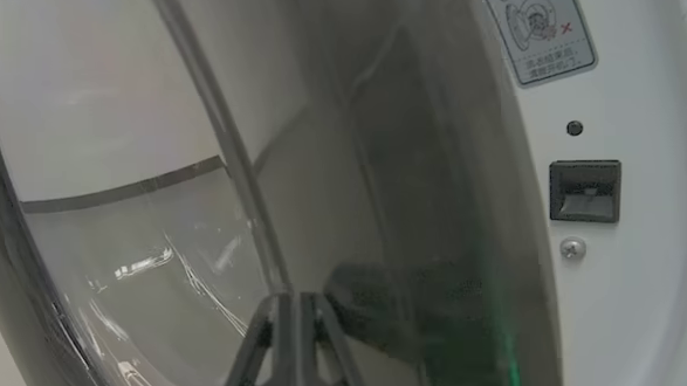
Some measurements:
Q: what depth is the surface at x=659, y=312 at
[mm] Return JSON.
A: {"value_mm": 238}
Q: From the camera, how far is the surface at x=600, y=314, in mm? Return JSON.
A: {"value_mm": 253}
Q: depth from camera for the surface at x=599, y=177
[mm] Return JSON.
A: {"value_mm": 238}
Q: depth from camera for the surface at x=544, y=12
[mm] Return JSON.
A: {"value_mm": 232}
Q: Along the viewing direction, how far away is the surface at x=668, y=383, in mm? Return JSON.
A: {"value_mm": 239}
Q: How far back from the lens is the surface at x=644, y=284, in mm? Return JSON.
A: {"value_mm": 240}
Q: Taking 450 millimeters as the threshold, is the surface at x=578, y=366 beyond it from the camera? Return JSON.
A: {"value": false}
